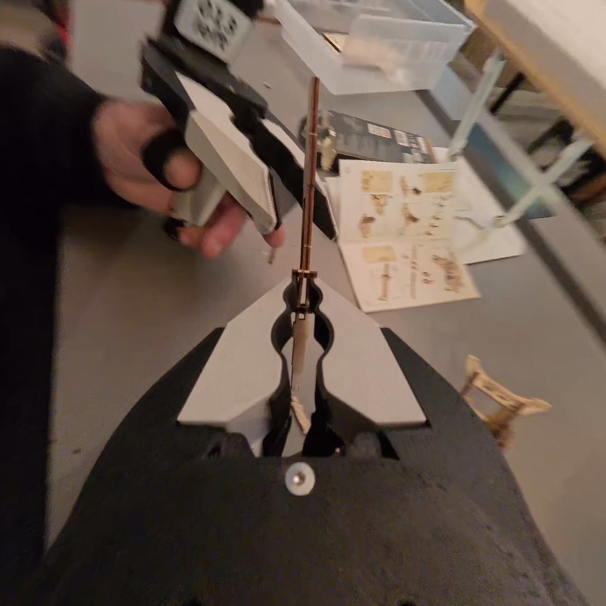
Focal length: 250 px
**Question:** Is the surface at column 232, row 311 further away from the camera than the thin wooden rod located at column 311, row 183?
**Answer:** yes

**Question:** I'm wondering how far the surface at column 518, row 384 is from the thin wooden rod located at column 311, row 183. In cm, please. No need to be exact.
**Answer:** 30

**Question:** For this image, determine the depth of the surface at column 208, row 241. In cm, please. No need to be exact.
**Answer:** 17

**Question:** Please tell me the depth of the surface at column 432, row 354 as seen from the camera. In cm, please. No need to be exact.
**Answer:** 26

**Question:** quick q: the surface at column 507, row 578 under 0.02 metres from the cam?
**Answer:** no

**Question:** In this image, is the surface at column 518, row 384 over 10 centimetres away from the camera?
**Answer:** yes

